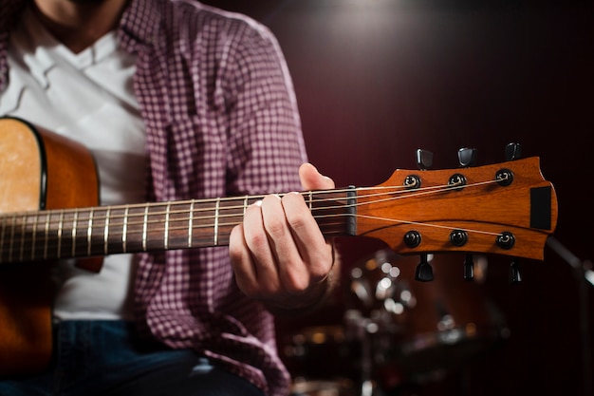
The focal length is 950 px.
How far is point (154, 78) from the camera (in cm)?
116.9
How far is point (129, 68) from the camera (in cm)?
120.5
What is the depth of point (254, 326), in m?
1.10
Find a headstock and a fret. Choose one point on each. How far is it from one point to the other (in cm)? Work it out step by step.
Headstock: pixel (463, 211), depth: about 85.7 cm
Fret: pixel (74, 231), depth: about 101.6 cm
Offset across the image: about 38.9 cm
Depth offset = 101.6 - 85.7 = 15.9 cm
Straight-line distance = sqrt(offset across the image^2 + depth offset^2) = sqrt(38.9^2 + 15.9^2) = 42.0 cm
